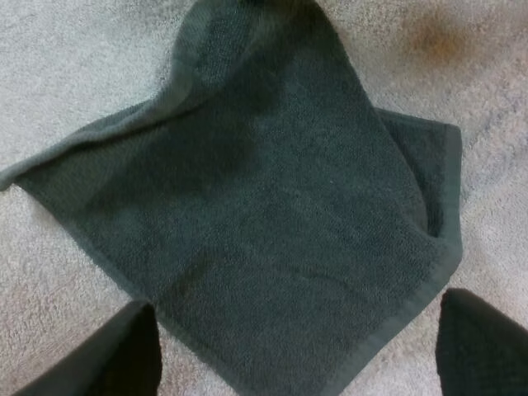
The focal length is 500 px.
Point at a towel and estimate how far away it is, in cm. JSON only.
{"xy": [279, 210], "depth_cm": 35.1}
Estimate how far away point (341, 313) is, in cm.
34.1
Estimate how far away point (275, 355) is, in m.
0.33
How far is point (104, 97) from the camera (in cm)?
35.4
